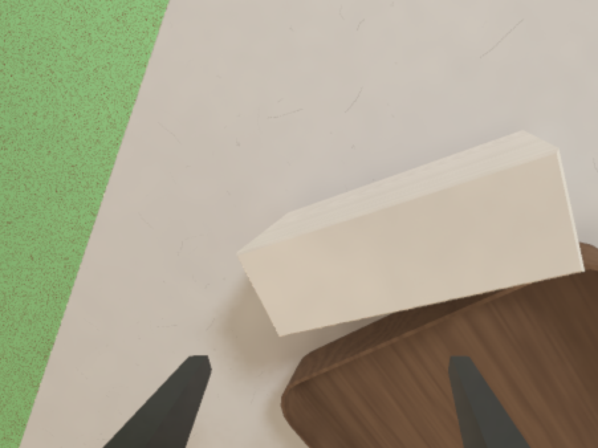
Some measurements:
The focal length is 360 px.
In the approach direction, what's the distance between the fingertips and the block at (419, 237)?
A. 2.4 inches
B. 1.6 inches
B. 1.6 inches
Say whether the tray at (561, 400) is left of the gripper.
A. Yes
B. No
B. No
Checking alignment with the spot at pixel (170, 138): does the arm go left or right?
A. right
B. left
B. left
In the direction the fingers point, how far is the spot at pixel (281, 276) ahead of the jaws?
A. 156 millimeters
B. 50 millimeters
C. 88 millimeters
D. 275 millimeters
B. 50 millimeters
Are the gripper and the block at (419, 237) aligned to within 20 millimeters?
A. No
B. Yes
A. No
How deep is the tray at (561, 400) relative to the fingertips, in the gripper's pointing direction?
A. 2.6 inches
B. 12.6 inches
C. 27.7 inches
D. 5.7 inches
A. 2.6 inches
